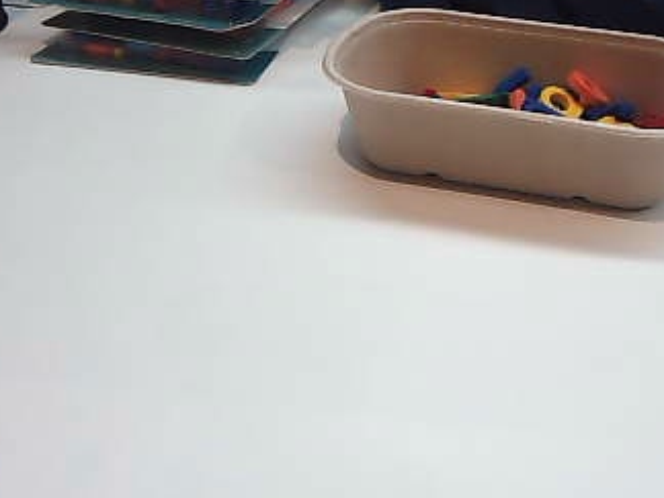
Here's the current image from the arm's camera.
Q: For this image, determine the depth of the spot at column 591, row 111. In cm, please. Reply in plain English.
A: The spot at column 591, row 111 is at a depth of 44.9 cm.
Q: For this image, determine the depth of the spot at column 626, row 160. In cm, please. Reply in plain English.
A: The spot at column 626, row 160 is at a depth of 38.8 cm.
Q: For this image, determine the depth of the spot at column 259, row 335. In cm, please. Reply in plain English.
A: The spot at column 259, row 335 is at a depth of 35.0 cm.
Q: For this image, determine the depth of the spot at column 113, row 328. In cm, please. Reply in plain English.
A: The spot at column 113, row 328 is at a depth of 35.6 cm.
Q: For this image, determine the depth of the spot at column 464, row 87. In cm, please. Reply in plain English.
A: The spot at column 464, row 87 is at a depth of 49.5 cm.
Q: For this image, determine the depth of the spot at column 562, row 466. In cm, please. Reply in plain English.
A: The spot at column 562, row 466 is at a depth of 29.1 cm.
